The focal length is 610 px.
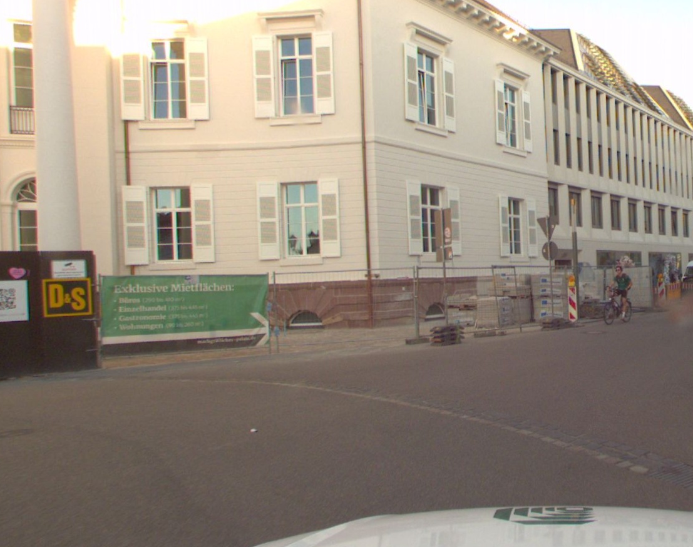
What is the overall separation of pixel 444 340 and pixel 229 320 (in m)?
5.13

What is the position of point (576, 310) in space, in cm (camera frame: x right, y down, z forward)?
(722, 116, 1809)

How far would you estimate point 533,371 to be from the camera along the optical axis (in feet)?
32.3

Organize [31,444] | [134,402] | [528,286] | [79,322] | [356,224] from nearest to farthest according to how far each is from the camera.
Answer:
[31,444]
[134,402]
[79,322]
[528,286]
[356,224]

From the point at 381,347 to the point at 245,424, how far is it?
8.32 metres

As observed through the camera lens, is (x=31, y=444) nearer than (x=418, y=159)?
Yes

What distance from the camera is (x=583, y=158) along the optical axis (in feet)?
108

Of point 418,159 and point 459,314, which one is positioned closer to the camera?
point 459,314

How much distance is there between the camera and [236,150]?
23.9m

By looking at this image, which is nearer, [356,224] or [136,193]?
[356,224]

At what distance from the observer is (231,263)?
78.4ft

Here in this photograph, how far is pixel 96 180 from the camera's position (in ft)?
78.1

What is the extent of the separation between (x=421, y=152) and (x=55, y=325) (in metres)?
13.3

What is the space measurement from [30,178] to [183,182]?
4.34 m

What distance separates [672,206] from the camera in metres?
41.2

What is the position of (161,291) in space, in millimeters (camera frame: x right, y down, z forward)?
(-3831, 405, 15605)

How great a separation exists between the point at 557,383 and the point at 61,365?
35.4 ft

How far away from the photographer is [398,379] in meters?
9.81

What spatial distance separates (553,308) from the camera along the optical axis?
2008 cm

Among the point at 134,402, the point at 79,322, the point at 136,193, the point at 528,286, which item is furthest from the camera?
the point at 136,193

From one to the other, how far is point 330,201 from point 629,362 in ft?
47.1

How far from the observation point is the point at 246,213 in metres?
23.8

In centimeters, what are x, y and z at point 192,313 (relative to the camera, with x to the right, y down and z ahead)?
(-324, 93, 1581)
